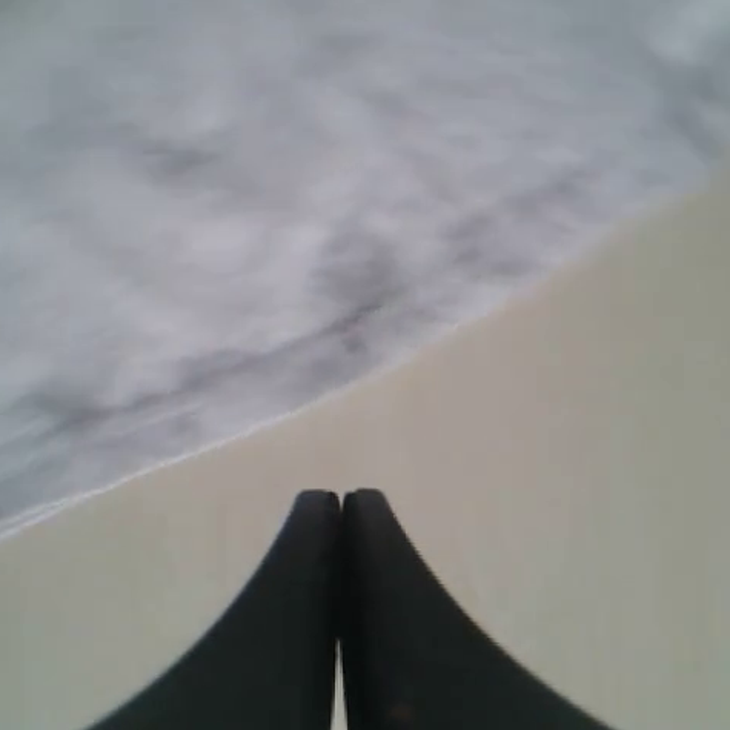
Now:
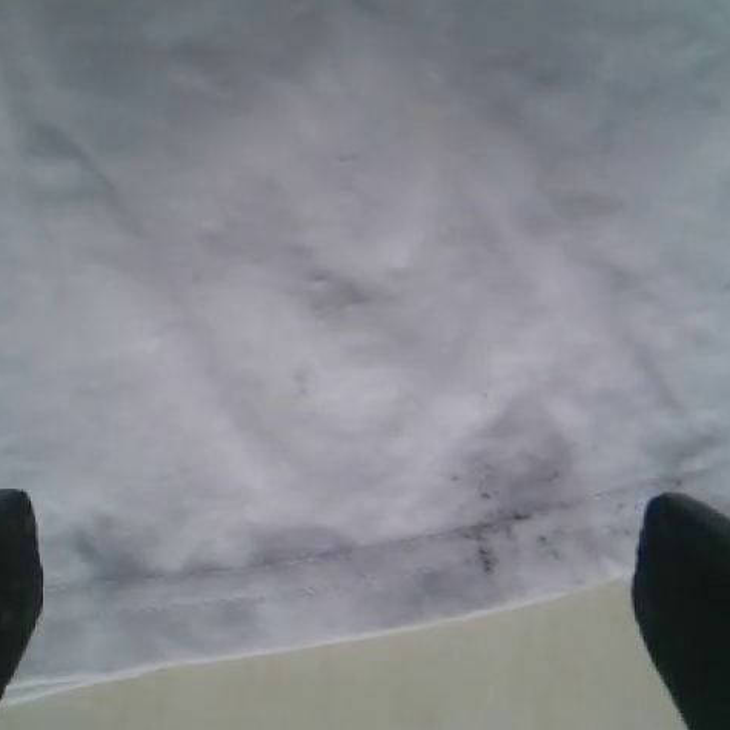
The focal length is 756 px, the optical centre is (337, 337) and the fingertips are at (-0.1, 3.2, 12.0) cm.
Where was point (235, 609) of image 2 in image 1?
[184, 421]
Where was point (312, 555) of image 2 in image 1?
[227, 369]
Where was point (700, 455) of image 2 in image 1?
[481, 233]
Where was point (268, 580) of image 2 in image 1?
[201, 394]
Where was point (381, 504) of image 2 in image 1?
[267, 321]
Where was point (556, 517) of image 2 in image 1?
[394, 302]
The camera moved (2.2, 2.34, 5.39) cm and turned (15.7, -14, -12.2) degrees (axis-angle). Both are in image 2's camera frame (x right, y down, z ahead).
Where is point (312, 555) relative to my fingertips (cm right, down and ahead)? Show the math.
Match in image 1: (227, 369)
Lens distortion: small
Without the rotation = (227, 369) rotated by (-15.7, 14, 12.2) degrees = (384, 577)
Parallax in x = 384 - 312 = 72 px
Pixels from centre = 384 - 337 = 47 px
Depth = (focal length · move right - pixels from centre · move ahead) / parallax = (756 · 2.2 - 47 · 5.39) / 72 = (1663.2 - 253.33) / 72 = 1409.87 / 72 = 19.6 cm
Right of the camera = (x - centre x) · depth / focal length = (312 - 337) · 19.6 / 756 = -0.6 cm
Down from the camera = (y - centre y) · depth / focal length = (555 - 337) · 19.6 / 756 = 5.7 cm
Offset = (right, down, depth) - fingertips = (-0.6, 5.7, 19.6) - (-0.1, 3.2, 12.0) = (-0.5, 2.5, 7.6) cm
Between the fingers? no
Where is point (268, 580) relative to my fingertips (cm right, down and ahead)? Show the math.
Match in image 1: (201, 394)
Lens distortion: small
Without the rotation = (201, 394) rotated by (-15.7, 14, 12.2) degrees = (352, 597)
Parallax in x = 352 - 268 = 84 px
Pixels from centre = 352 - 337 = 15 px
Depth = (focal length · move right - pixels from centre · move ahead) / parallax = (756 · 2.2 - 15 · 5.39) / 84 = (1663.2 - 80.85) / 84 = 1582.35 / 84 = 18.8 cm
Right of the camera = (x - centre x) · depth / focal length = (268 - 337) · 18.8 / 756 = -1.7 cm
Down from the camera = (y - centre y) · depth / focal length = (580 - 337) · 18.8 / 756 = 6.0 cm
Offset = (right, down, depth) - fingertips = (-1.7, 6.0, 18.8) - (-0.1, 3.2, 12.0) = (-1.6, 2.8, 6.8) cm
Between the fingers? no
